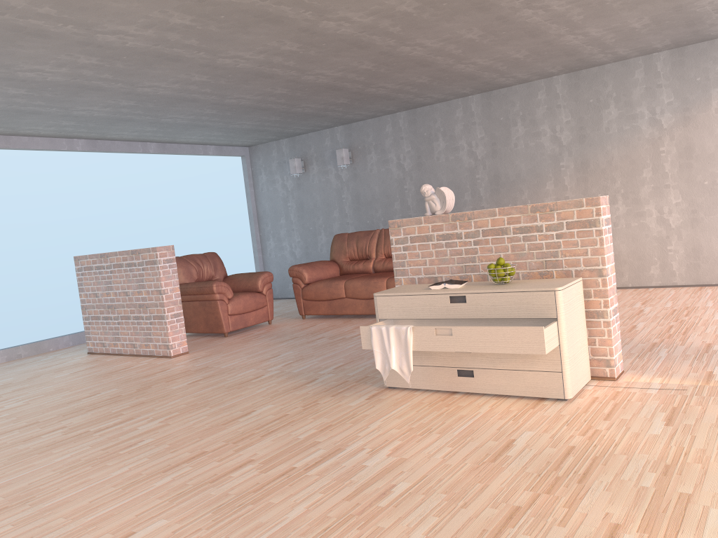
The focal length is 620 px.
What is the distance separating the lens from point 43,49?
4.20m

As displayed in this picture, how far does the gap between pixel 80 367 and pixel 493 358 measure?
422cm

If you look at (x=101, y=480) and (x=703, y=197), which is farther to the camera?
(x=703, y=197)

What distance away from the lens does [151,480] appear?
2841 mm

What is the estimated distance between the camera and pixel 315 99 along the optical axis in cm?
687

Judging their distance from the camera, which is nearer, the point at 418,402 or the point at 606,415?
the point at 606,415

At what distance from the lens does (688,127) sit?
639cm

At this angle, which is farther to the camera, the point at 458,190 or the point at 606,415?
the point at 458,190

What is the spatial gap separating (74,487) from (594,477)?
7.46 feet

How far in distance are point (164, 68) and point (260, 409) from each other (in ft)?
9.51

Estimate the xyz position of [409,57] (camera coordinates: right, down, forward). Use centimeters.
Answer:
(44, -188, 550)

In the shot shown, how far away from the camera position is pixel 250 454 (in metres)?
3.03

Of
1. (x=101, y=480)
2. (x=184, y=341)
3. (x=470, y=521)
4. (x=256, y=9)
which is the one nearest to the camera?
(x=470, y=521)

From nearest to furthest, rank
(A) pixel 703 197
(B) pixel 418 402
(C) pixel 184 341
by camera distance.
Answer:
(B) pixel 418 402, (C) pixel 184 341, (A) pixel 703 197

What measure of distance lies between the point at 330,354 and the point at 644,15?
3.77m

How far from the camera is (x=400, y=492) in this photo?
7.97ft

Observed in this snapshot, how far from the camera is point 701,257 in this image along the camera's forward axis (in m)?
6.47

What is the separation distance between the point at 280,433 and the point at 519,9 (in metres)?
3.41

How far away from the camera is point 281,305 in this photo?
9.14 meters

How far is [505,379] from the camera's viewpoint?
136 inches

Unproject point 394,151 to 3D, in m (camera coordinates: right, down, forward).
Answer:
(0.48, -1.59, 8.41)

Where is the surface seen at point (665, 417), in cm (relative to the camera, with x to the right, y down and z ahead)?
(143, 69, 290)

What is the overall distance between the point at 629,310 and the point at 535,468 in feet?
11.8
